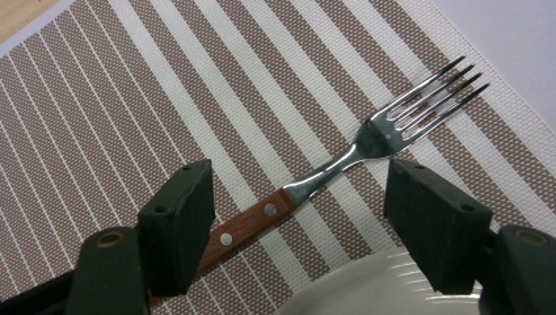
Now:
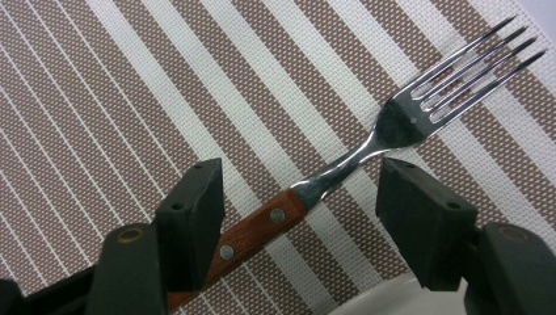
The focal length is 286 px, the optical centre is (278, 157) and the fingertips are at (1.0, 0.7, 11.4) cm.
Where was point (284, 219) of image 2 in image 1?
[276, 212]
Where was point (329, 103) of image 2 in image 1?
[319, 119]
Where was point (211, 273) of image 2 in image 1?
[211, 258]
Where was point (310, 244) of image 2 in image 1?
[297, 238]
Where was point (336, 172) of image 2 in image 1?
[322, 177]
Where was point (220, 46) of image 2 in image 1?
[228, 66]
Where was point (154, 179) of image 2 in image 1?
[147, 181]
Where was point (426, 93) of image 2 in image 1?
[399, 115]
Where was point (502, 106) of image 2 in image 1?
[462, 128]
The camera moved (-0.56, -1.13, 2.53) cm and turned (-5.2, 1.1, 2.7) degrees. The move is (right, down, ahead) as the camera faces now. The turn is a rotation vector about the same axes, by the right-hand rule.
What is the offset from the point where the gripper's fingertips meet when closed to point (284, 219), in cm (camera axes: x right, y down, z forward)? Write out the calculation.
Same point in image 1: (276, 212)
Lens distortion: small
Corrected for the turn = (276, 212) rotated by (5.2, -1.1, -2.7) degrees = (273, 186)
Parallax in y = 186 - 219 = -33 px
Pixels from centre = 186 - 157 = 29 px
Depth = (focal length · move down - pixels from centre · move ahead) / parallax = (286 · (-1.13) - 29 · 2.53) / (-33) = (-323.18 - 73.37) / (-33) = -396.55 / (-33) = 12.0 cm
Right of the camera = (x - centre x) · depth / focal length = (284 - 278) · 12.0 / 286 = 0.3 cm
Down from the camera = (y - centre y) · depth / focal length = (219 - 157) · 12.0 / 286 = 2.6 cm
From the fingertips = (right, down, depth) - fingertips = (0.3, 2.6, 12.0) - (1.0, 0.7, 11.4) = (-0.7, 1.9, 0.6) cm
Between the fingers? no
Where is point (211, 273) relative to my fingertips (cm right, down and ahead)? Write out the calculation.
Same point in image 1: (211, 258)
Lens distortion: small
Corrected for the turn = (211, 258) rotated by (5.2, -1.1, -2.7) degrees = (211, 233)
Parallax in y = 233 - 273 = -40 px
Pixels from centre = 233 - 157 = 76 px
Depth = (focal length · move down - pixels from centre · move ahead) / parallax = (286 · (-1.13) - 76 · 2.53) / (-40) = (-323.18 - 192.28) / (-40) = -515.46 / (-40) = 12.9 cm
Right of the camera = (x - centre x) · depth / focal length = (211 - 278) · 12.9 / 286 = -3.0 cm
Down from the camera = (y - centre y) · depth / focal length = (273 - 157) · 12.9 / 286 = 5.2 cm
From the fingertips = (right, down, depth) - fingertips = (-3.0, 5.2, 12.9) - (1.0, 0.7, 11.4) = (-4.0, 4.5, 1.5) cm
Between the fingers? no
